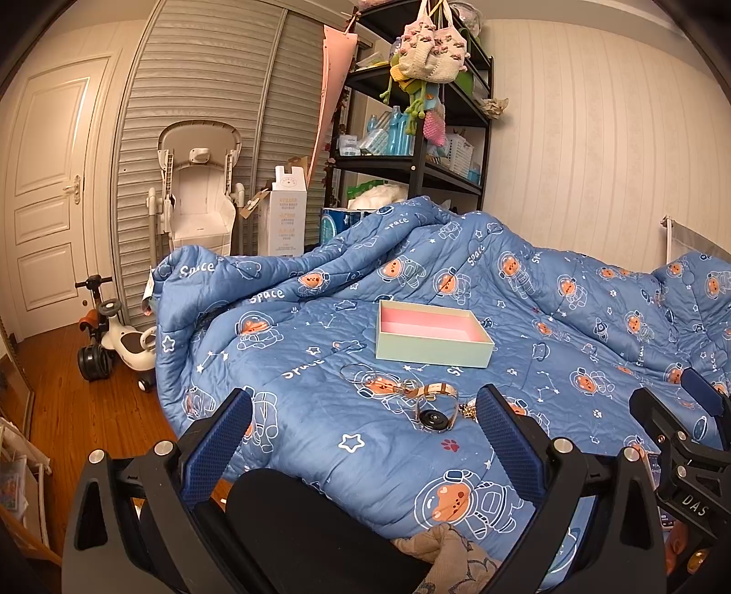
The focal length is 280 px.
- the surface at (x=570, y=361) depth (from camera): 0.46 metres
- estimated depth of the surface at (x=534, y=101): 1.13 metres
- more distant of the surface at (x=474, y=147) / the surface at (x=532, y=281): the surface at (x=474, y=147)
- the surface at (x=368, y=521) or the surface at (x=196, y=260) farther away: the surface at (x=196, y=260)
